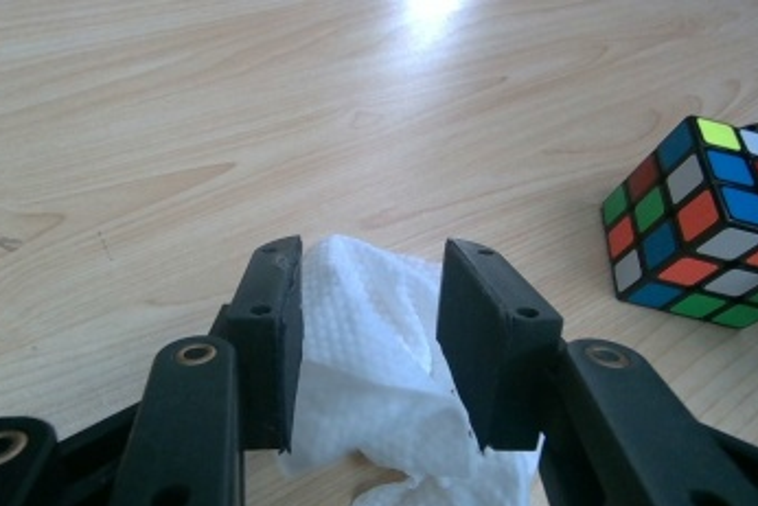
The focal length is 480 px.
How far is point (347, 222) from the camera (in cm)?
20.4
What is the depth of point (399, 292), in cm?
17.4
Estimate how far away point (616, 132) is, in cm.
26.8
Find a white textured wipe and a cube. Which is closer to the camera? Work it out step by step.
White textured wipe: at (377, 401), depth: about 14.1 cm
Cube: at (697, 213), depth: about 16.9 cm
Comparison: 14.1 < 16.9
Closer: white textured wipe
